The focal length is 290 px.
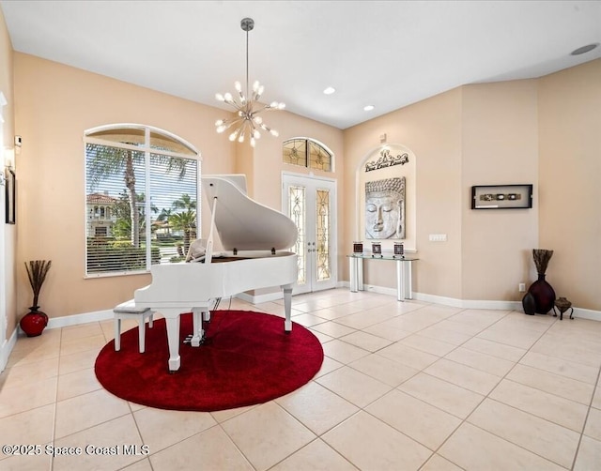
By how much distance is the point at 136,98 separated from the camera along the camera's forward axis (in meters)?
4.41

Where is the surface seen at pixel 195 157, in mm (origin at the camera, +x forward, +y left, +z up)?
(4984, 1830, 1370)

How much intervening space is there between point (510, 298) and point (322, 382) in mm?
3807

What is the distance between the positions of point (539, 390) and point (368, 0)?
3784mm

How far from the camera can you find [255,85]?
10.0ft

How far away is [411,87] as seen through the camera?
4.64m

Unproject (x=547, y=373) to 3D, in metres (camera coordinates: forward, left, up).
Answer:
(2.48, -2.15, -1.21)

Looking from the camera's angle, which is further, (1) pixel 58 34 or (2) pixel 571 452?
(1) pixel 58 34

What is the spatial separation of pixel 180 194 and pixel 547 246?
233 inches

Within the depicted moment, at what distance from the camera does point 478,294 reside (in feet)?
15.1

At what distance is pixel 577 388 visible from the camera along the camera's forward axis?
2244 mm

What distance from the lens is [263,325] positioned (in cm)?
385

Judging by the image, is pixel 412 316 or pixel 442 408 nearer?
pixel 442 408

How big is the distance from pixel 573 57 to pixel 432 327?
4133 millimetres

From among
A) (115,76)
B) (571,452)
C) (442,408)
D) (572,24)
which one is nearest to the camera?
(571,452)

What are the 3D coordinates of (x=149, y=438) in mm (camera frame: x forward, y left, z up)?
(1732, 916, -1235)

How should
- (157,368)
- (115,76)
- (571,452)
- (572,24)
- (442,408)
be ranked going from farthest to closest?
(115,76) → (572,24) → (157,368) → (442,408) → (571,452)

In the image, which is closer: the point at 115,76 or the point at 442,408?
the point at 442,408

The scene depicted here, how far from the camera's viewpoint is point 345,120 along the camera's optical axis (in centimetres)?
600

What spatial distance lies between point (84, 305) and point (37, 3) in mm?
3491

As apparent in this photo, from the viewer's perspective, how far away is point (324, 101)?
5090 mm

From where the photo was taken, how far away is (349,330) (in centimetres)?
361

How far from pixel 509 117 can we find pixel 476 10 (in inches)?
84.7
